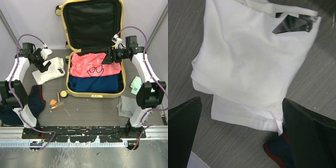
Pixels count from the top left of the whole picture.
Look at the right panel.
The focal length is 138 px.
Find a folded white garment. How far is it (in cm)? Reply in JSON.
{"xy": [250, 59], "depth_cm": 23.2}
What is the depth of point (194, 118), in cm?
12.7
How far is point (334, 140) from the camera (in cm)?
6.5
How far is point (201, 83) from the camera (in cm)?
26.9
